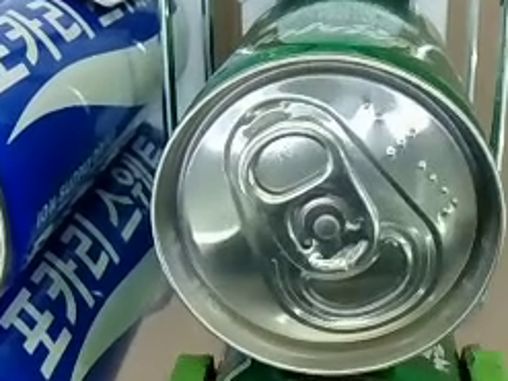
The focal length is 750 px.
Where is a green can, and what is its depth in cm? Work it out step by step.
Location: (330, 211)
Endpoints: (160, 253), (472, 113)
Span in the image = √((472 - 160)² + (253 - 113)²) = 342 px
True span ≈ 5.0 cm
Depth = focal length × true span / span in the image = 750 × 5.0 / 342 = 11.0 cm
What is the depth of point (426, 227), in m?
0.107
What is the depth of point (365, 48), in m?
0.108
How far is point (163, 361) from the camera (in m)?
0.288
